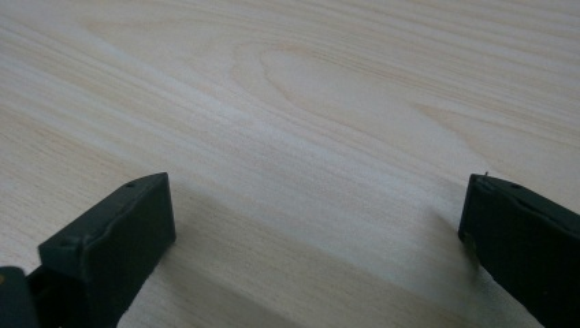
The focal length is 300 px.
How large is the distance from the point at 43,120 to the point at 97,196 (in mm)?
45

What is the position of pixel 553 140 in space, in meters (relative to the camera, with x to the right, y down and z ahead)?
(0.103, -0.009, 0.115)

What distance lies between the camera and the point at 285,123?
118 millimetres

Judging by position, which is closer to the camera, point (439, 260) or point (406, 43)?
point (439, 260)

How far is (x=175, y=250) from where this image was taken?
9.6cm

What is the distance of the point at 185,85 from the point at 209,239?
0.223 feet

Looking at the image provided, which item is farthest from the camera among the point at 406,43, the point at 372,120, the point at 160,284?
the point at 406,43

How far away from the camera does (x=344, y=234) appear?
0.098 meters

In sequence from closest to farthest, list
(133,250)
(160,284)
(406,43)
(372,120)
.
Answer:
(133,250), (160,284), (372,120), (406,43)

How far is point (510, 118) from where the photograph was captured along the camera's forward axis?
12.0 centimetres

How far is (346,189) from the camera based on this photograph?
0.346ft

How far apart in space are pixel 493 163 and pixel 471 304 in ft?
0.172

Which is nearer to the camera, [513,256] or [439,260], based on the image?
[513,256]

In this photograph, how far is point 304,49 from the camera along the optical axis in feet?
0.448

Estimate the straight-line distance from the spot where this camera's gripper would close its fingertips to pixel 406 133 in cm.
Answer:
4.2

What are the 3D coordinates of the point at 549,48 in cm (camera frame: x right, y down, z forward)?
(12.1, -5.4, 13.8)

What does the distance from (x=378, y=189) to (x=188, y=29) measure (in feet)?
0.378

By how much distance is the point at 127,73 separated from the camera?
0.130 metres

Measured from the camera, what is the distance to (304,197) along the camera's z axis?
104mm

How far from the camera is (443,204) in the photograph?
103 millimetres

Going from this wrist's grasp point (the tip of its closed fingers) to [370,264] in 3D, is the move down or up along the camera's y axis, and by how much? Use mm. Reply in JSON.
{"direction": "down", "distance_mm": 25}

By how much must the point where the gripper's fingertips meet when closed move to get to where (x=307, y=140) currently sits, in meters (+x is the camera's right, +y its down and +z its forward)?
(-0.002, -0.016, 0.002)

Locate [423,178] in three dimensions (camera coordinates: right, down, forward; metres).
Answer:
(0.049, 0.005, 0.108)

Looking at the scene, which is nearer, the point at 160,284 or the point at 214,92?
the point at 160,284

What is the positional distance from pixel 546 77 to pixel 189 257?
164 mm

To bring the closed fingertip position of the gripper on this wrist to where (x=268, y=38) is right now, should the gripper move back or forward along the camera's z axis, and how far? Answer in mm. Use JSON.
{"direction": "forward", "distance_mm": 27}

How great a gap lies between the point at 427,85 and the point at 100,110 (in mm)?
137
